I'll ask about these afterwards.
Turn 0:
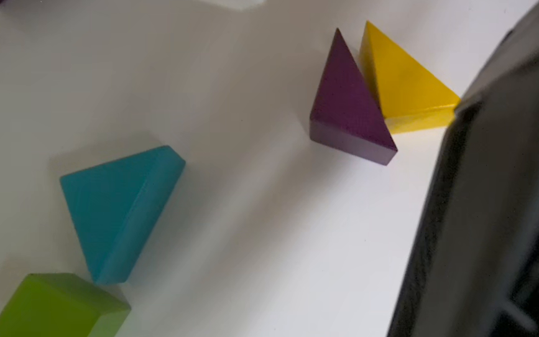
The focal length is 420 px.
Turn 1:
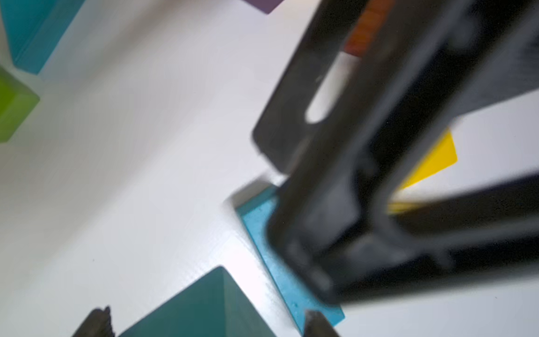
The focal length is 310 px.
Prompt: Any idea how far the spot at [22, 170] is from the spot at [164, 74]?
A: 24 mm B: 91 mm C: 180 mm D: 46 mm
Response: B

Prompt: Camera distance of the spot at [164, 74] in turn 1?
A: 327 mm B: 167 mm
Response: B

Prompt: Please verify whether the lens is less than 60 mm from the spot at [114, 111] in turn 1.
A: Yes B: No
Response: B

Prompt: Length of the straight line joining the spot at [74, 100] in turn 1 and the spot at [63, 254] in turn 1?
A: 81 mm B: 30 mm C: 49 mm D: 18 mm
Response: A

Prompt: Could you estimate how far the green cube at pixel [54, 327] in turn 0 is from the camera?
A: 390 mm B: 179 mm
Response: B

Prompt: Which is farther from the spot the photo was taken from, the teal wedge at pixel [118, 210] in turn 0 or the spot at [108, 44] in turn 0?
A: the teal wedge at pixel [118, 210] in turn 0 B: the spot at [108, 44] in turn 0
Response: B

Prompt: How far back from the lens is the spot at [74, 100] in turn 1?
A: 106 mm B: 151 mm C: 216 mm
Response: B

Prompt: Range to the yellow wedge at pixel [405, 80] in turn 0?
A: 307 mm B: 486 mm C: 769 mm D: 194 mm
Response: D

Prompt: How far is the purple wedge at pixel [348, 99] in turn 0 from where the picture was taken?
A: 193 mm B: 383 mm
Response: A

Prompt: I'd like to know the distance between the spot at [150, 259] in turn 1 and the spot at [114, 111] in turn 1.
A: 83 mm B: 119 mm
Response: A

